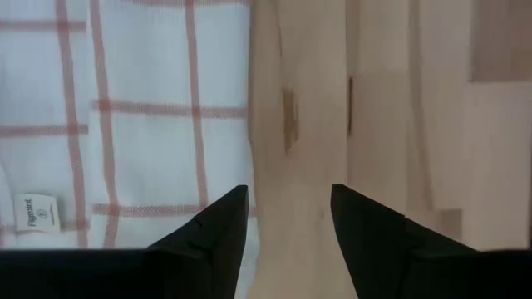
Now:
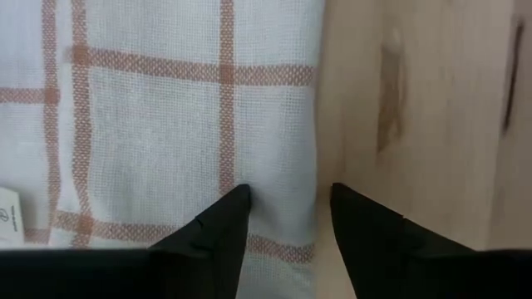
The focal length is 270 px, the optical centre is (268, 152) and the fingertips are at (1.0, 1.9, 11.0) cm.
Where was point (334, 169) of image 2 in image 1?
[262, 166]
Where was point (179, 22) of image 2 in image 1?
[165, 81]
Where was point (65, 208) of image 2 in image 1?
[99, 201]
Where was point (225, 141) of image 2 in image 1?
[199, 154]
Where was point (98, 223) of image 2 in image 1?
[123, 208]
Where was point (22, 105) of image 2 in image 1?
[51, 136]
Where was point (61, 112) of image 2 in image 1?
[91, 140]
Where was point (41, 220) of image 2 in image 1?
[69, 214]
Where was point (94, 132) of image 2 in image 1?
[116, 153]
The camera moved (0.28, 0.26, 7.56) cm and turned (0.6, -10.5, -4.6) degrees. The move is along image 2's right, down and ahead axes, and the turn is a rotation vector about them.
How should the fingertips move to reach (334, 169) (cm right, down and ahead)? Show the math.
Same point in image 1: (262, 166)
Lens distortion: small
Without the rotation = (262, 166) rotated by (-0.6, 10.5, 4.6) degrees = (311, 171)
Parallax in x = 311 - 334 = -23 px
Pixels from centre = 311 - 268 = 43 px
Depth = (focal length * move right - pixels from centre * move ahead) / parallax = (270 * 0.28 - 43 * 7.56) / (-23) = (75.6 - 325.08) / (-23) = -249.48 / (-23) = 10.8 cm
Right of the camera = (x - centre x) * depth / focal length = (334 - 268) * 10.8 / 270 = 2.6 cm
Down from the camera = (y - centre y) * depth / focal length = (169 - 152) * 10.8 / 270 = 0.7 cm
Offset = (right, down, depth) - fingertips = (2.6, 0.7, 10.8) - (1.0, 1.9, 11.0) = (1.6, -1.2, -0.2) cm
Between the fingers? maybe
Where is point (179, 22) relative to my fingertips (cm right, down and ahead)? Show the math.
Same point in image 1: (165, 81)
Lens distortion: small
Without the rotation = (165, 81) rotated by (-0.6, 10.5, 4.6) degrees = (224, 82)
Parallax in y = 82 - 22 = 60 px
Pixels from centre = 82 - 152 = -70 px
Depth = (focal length * move down - pixels from centre * move ahead) / parallax = (270 * 0.26 - (-70) * 7.56) / 60 = (70.2 - (-529.2)) / 60 = 599.4 / 60 = 10.0 cm
Right of the camera = (x - centre x) * depth / focal length = (179 - 268) * 10.0 / 270 = -3.3 cm
Down from the camera = (y - centre y) * depth / focal length = (22 - 152) * 10.0 / 270 = -4.8 cm
Offset = (right, down, depth) - fingertips = (-3.3, -4.8, 10.0) - (1.0, 1.9, 11.0) = (-4.3, -6.7, -1.0) cm
Between the fingers? no
